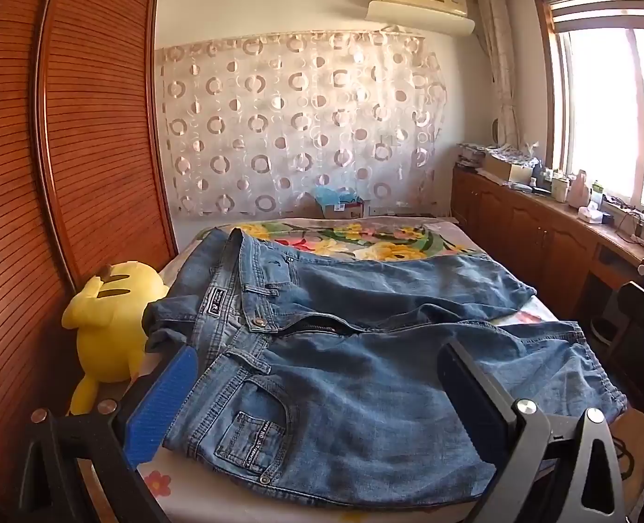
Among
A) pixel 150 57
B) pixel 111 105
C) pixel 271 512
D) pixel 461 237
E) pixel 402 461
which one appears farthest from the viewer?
pixel 461 237

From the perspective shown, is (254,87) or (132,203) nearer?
(132,203)

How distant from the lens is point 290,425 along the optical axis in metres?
0.250

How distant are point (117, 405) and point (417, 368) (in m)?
0.320

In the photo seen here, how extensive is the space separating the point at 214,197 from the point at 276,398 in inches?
82.73

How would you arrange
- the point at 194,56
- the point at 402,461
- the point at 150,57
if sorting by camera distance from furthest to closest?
the point at 194,56, the point at 150,57, the point at 402,461

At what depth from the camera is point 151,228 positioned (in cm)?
110.3

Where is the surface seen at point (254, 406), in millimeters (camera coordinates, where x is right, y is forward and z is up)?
(-70, 270, -153)

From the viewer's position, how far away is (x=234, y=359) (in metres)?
0.300

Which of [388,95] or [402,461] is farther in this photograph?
[388,95]

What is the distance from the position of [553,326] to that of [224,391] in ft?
1.591

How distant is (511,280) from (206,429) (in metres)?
0.552

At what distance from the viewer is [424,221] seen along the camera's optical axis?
160.6cm

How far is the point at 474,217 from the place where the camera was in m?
1.910

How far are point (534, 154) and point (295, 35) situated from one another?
6.282ft

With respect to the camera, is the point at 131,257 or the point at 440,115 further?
the point at 440,115

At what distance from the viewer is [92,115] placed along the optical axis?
62.4cm

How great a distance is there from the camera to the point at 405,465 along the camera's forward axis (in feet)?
0.662

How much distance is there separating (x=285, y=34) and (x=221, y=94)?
2.173 feet

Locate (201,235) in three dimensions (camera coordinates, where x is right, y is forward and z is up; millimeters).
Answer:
(-633, 1422, 141)

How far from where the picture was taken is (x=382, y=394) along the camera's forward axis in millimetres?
288

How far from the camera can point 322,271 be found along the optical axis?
1.611ft

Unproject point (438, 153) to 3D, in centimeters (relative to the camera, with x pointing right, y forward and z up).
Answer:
(93.2, 206.1, 86.5)
